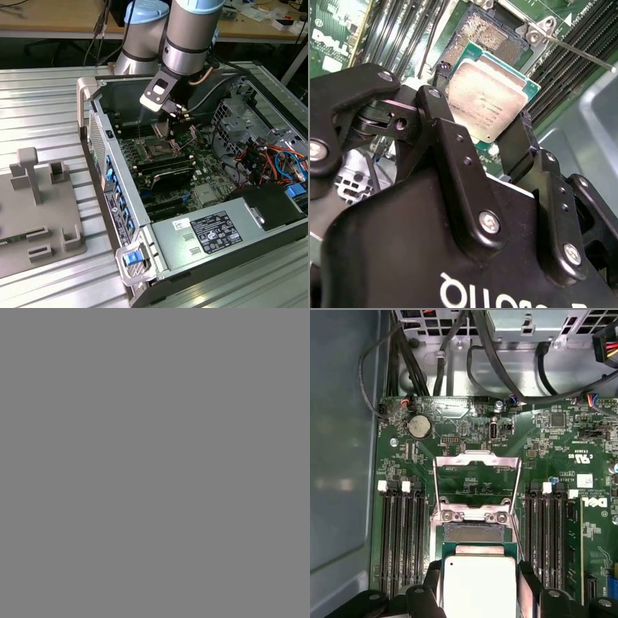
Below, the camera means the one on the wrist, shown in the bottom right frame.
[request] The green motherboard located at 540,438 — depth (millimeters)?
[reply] ~228 mm
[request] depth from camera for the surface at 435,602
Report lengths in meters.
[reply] ~0.10 m
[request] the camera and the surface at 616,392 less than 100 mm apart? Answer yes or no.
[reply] No
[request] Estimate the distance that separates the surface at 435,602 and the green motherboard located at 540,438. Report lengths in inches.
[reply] ~7 in
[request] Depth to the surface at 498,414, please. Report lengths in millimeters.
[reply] ~231 mm
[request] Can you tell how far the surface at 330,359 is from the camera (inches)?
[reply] ~6 in
